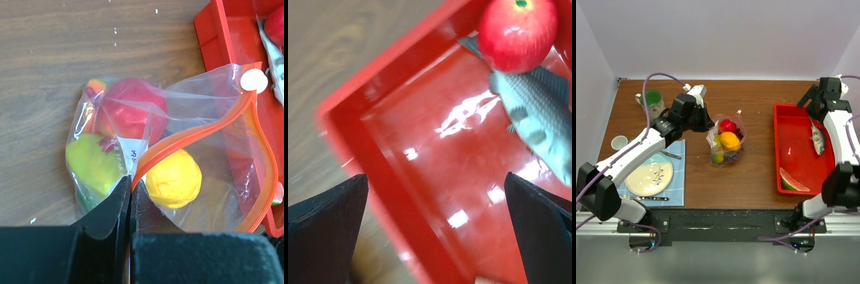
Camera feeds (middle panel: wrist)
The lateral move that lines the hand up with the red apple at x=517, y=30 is 0.075 meters right.
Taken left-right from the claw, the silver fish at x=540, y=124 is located 0.112 meters right.
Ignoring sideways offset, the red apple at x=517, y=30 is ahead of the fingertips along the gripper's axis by 0.143 meters.
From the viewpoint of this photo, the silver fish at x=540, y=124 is 0.258 meters away.
